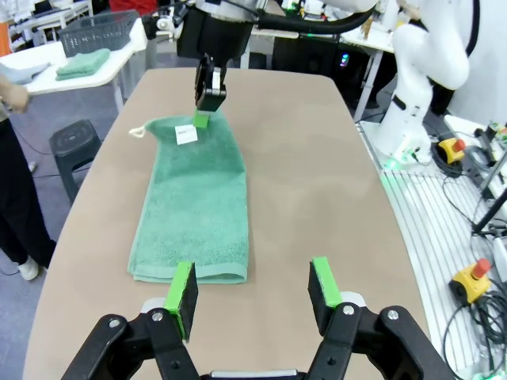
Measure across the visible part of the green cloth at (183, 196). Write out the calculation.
Actual size ≈ 17.6 cm
Opposite edges: (146, 196), (245, 198)
Size in pixels = √((245 - 146)² + (198 - 196)²) = 99 px
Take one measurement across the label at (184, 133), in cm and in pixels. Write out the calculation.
Actual size ≈ 3.3 cm
Opposite edges: (175, 135), (197, 132)
Size in pixels = √((197 - 175)² + (135 - 132)²) = 22 px
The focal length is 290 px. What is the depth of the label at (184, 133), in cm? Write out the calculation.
Depth = focal length · actual size / size in pixels = 290 · 3.3 / 22 = 43.5 cm
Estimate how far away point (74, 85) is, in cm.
77.9
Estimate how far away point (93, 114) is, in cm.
222.4
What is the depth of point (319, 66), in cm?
180.9
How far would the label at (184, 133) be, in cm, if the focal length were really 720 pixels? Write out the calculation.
Depth = focal length · actual size / size in pixels = 720 · 3.3 / 22 = 108.0 cm
